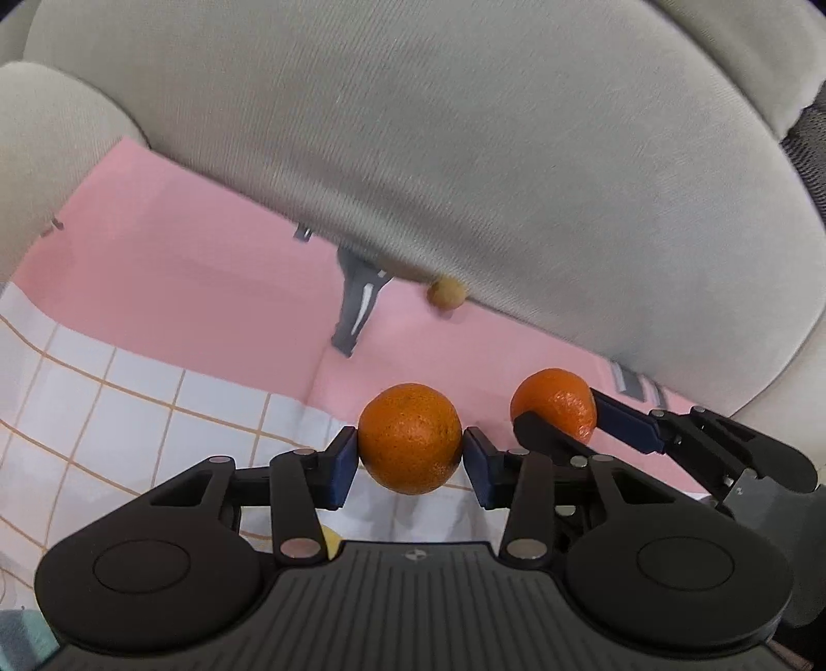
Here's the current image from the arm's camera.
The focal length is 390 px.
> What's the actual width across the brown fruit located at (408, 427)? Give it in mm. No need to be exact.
roughly 37 mm
